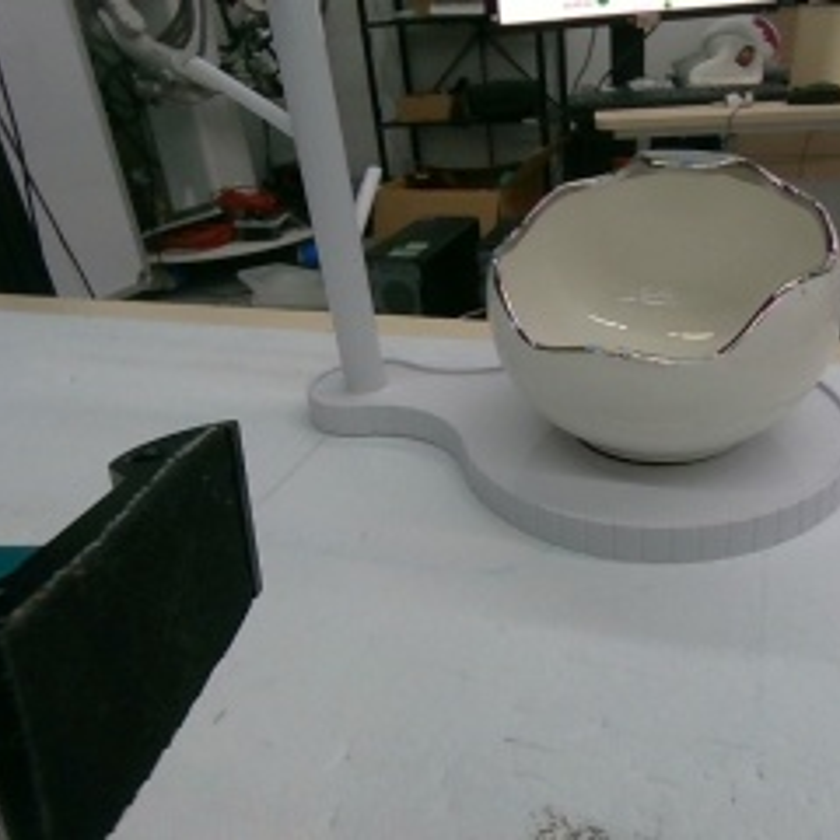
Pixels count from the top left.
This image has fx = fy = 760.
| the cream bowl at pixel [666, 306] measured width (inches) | 5.1 |
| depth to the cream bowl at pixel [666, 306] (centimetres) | 34.1 |
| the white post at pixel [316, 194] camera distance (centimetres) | 33.1 |
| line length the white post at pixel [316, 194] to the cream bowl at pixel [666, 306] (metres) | 0.162 |
